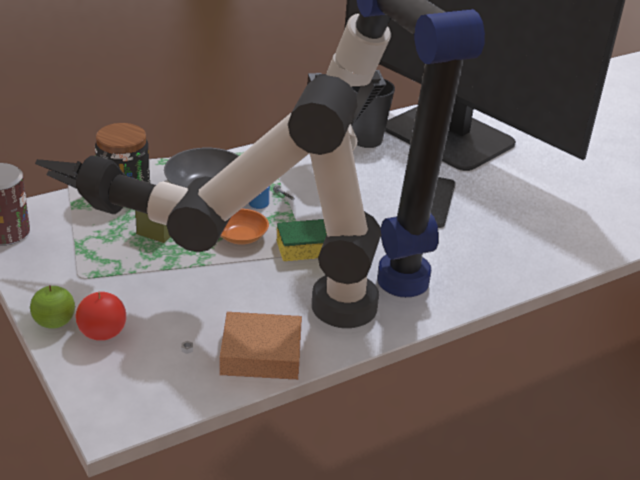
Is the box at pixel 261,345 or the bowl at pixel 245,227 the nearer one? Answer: box
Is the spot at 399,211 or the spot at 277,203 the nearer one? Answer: spot at 399,211
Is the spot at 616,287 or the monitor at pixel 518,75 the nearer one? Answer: monitor at pixel 518,75
